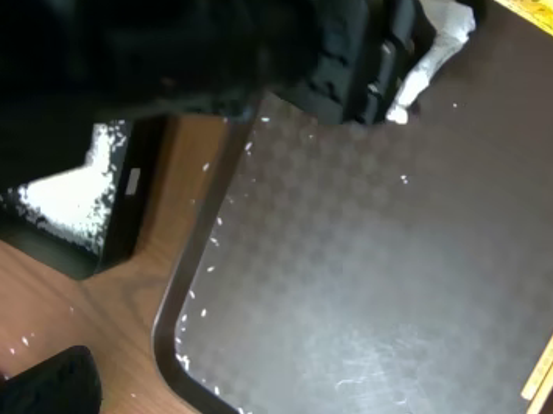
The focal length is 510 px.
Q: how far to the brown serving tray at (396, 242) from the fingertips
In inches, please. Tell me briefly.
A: The gap is 10.4 inches.
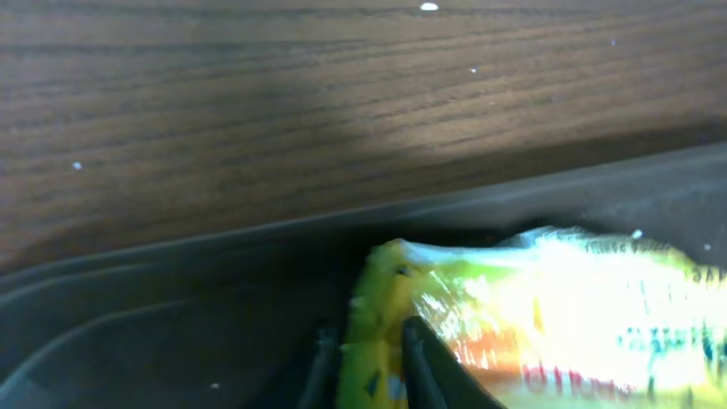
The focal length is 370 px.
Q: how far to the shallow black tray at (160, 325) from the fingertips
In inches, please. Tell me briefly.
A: The gap is 2.0 inches.
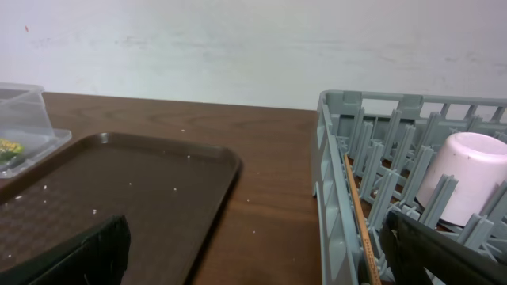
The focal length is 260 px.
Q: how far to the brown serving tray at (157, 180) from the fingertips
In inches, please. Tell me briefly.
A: The gap is 12.5 inches.
